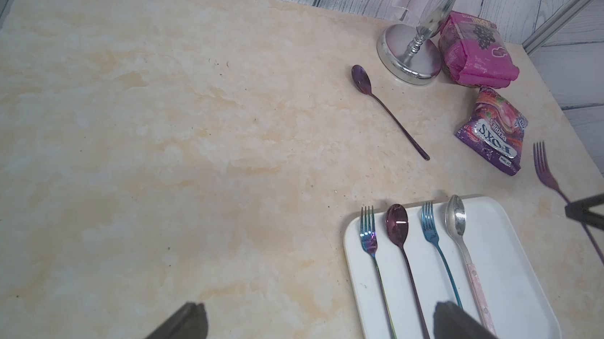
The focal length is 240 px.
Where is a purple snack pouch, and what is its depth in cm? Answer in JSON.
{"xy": [478, 63], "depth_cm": 47.5}
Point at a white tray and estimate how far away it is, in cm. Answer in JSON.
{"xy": [526, 324], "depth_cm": 33.7}
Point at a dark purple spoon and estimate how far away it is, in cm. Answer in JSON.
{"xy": [360, 78], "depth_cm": 42.5}
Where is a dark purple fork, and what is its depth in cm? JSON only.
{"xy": [546, 177], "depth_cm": 48.6}
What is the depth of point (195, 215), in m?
0.275
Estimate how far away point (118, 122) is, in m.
0.291
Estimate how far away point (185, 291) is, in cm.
24.5
